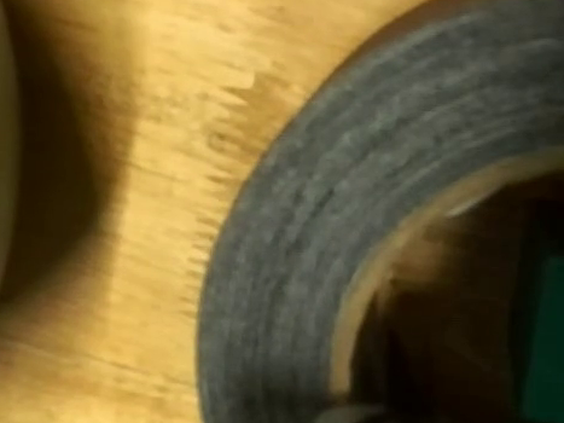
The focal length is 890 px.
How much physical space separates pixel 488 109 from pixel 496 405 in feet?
0.281

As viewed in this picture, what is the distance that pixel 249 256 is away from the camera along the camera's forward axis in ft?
0.461

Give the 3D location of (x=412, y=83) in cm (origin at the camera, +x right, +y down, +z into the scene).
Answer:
(1.9, -1.8, 12.9)

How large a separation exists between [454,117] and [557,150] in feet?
0.053

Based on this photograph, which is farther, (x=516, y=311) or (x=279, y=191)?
(x=516, y=311)

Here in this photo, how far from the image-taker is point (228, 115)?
0.608ft

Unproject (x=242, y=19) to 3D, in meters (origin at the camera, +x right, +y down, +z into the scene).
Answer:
(-0.007, -0.037, 0.179)

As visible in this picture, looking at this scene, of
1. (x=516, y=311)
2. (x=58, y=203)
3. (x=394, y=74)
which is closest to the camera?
(x=394, y=74)

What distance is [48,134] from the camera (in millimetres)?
194

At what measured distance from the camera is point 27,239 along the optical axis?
20.3 cm

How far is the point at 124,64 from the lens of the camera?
0.187 metres

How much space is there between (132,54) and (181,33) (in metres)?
0.011

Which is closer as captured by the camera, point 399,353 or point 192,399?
point 399,353

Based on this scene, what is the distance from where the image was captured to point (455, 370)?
189 millimetres

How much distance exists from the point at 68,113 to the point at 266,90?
4.2cm

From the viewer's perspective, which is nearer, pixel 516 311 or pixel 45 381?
pixel 516 311

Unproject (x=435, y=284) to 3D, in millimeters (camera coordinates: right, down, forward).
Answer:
(33, 16, 185)

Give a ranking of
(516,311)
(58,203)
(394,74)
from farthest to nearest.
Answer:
(58,203) > (516,311) > (394,74)

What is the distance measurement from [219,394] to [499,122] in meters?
0.064

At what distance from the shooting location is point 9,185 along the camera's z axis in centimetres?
14.6

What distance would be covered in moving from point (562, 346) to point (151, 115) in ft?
0.313

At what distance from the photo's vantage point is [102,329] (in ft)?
0.678

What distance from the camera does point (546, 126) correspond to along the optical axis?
127mm
